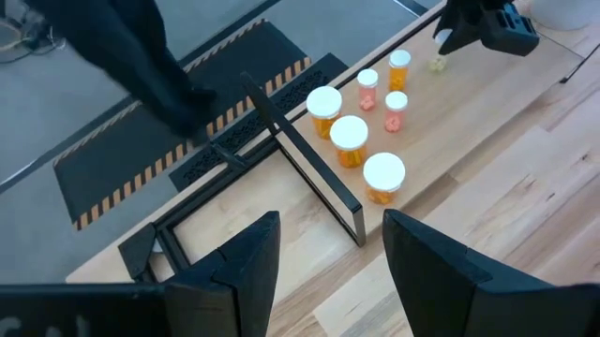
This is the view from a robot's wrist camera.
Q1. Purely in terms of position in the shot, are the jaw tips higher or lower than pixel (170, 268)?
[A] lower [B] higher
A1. B

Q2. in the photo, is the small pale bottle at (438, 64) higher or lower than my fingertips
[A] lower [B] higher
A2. B

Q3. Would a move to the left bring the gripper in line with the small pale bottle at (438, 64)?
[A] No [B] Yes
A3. A

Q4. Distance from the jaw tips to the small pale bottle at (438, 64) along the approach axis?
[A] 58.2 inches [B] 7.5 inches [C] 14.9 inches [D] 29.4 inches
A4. C

